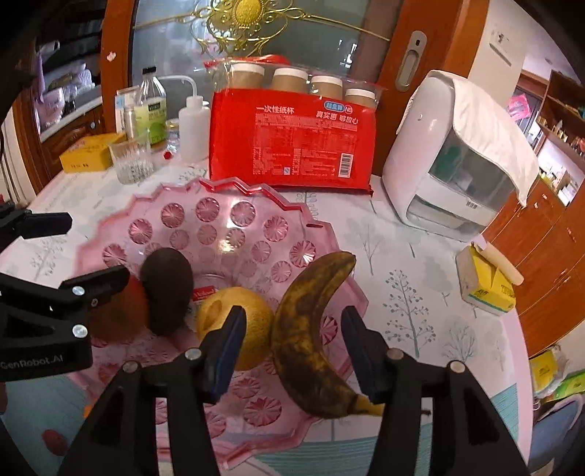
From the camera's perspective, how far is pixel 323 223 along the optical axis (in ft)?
0.753

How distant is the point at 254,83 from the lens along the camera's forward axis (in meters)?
0.253

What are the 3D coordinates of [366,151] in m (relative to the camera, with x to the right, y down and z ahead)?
(0.127, -0.174, 0.345)

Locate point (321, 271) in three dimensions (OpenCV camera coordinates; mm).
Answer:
(22, 15, 174)

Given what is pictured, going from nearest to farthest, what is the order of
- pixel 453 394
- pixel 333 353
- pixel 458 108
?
pixel 453 394 → pixel 333 353 → pixel 458 108

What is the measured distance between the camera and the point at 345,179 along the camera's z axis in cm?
36.3

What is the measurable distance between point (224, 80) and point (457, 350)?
0.519 m

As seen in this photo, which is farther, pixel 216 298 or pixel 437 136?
pixel 437 136

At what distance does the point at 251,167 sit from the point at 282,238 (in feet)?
0.448

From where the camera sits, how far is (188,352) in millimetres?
76

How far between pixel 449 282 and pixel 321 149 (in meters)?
0.307

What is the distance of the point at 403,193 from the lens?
0.354 meters

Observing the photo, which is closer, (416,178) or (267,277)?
(267,277)

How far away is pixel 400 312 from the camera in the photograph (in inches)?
10.20

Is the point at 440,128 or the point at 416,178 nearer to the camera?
the point at 440,128

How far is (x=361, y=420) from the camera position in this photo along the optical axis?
16.8cm

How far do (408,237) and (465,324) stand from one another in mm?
185

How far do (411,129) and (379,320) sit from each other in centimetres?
32.7

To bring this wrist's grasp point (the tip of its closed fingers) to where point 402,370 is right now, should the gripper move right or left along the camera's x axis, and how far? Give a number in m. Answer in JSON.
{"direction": "right", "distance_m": 0.038}

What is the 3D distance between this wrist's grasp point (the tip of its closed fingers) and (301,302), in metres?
0.030

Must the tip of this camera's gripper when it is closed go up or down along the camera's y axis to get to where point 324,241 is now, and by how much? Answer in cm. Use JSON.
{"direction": "up", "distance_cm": 4.7}

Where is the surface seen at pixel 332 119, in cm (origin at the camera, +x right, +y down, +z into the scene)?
(6.0, -20.5, 29.9)

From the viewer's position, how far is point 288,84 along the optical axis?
26.5 centimetres

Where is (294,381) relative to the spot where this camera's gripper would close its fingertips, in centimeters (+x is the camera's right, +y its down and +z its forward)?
(0.0, 4.0, -1.2)

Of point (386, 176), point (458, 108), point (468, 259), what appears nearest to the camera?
point (458, 108)

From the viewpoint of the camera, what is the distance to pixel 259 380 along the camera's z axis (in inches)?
6.27

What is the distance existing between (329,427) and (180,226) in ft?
0.874
